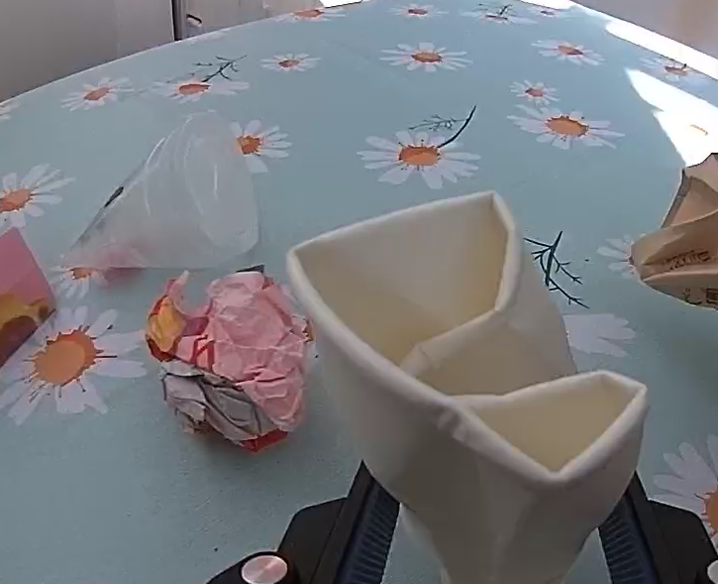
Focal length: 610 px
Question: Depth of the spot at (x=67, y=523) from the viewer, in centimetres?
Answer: 16.2

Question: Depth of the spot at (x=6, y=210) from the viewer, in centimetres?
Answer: 28.7

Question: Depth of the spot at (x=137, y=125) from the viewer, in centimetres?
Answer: 35.1

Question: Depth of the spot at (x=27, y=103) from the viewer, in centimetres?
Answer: 39.4

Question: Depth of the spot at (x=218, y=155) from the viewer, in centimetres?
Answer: 23.1

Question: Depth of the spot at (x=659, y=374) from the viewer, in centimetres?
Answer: 20.3

